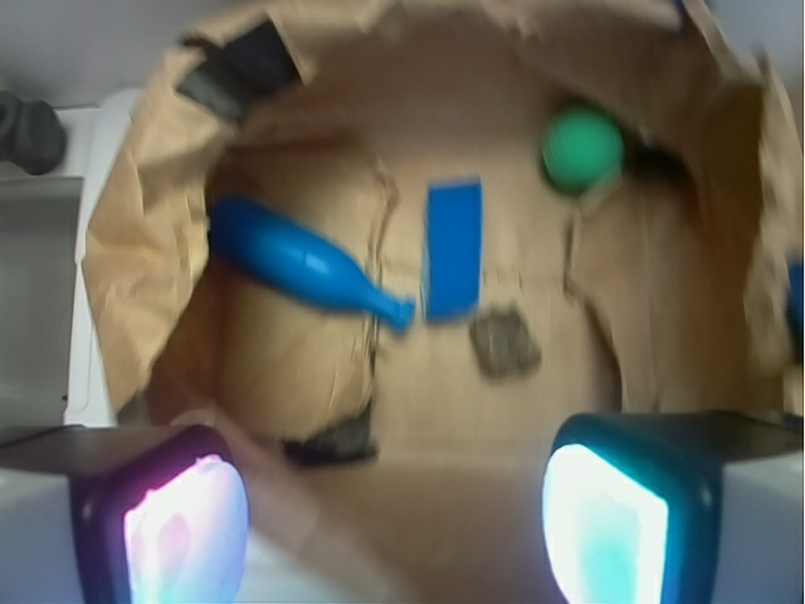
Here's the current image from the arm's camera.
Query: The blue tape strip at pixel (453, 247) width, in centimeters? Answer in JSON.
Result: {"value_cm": 2.9}
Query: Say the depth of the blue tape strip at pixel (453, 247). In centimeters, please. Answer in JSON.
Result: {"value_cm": 20.8}
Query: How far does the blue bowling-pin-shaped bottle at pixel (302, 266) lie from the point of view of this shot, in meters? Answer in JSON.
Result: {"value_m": 0.201}
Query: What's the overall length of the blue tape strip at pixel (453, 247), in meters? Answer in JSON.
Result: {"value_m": 0.071}
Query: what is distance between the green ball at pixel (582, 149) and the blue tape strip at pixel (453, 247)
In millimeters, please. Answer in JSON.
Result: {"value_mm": 83}
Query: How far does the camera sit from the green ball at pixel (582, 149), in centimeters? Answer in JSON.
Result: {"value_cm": 20.5}
